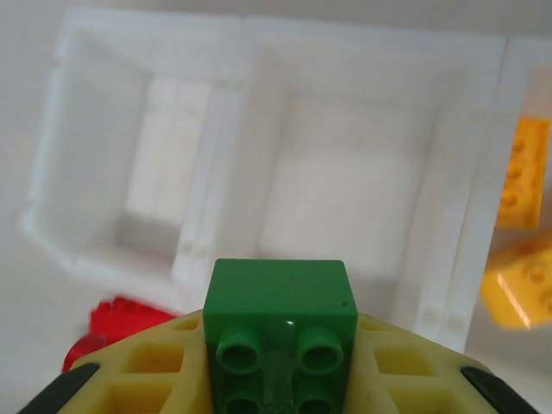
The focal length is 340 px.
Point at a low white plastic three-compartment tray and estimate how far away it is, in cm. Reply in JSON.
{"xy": [205, 138], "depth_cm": 17.9}
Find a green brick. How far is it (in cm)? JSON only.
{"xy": [280, 316], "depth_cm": 7.1}
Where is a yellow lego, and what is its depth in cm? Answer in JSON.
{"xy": [522, 194], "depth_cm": 19.1}
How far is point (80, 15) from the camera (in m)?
0.207
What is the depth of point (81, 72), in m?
0.219
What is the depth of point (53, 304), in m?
0.299
